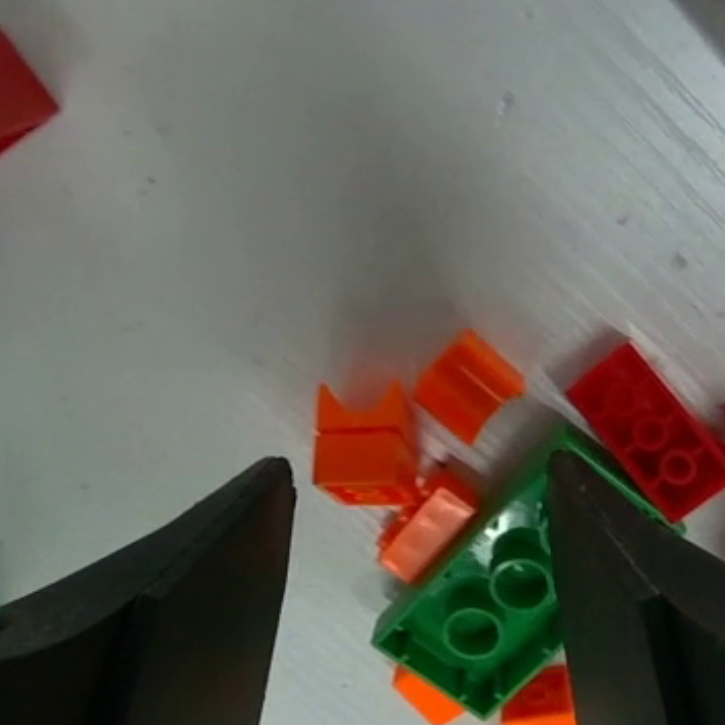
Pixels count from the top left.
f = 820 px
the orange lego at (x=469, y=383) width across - 1.7 centimeters
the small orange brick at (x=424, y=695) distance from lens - 18.4 centimeters
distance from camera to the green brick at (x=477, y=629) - 17.5 centimeters
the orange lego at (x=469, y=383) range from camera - 15.9 centimeters
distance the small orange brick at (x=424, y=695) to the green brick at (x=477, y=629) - 2.3 centimeters
